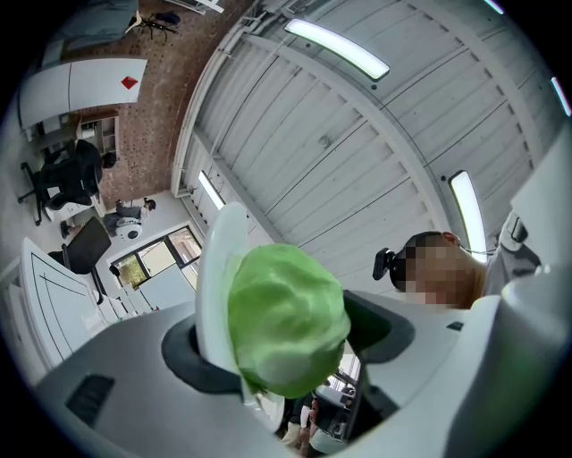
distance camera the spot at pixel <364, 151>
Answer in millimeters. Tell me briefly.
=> The z-distance from the camera to the spot at pixel <364, 151> is 1178 mm.
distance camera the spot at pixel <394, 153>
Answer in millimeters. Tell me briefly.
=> The z-distance from the camera to the spot at pixel <394, 153> is 1029 mm.
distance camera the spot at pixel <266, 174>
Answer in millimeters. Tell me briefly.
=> The z-distance from the camera to the spot at pixel <266, 174> is 1828 mm.
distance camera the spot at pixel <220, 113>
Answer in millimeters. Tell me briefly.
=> The z-distance from the camera to the spot at pixel <220, 113> is 1780 mm.
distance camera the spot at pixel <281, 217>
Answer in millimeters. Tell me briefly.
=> The z-distance from the camera to the spot at pixel <281, 217> is 1982 mm.
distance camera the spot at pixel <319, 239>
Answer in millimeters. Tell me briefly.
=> The z-distance from the camera to the spot at pixel <319, 239> is 1820 mm.
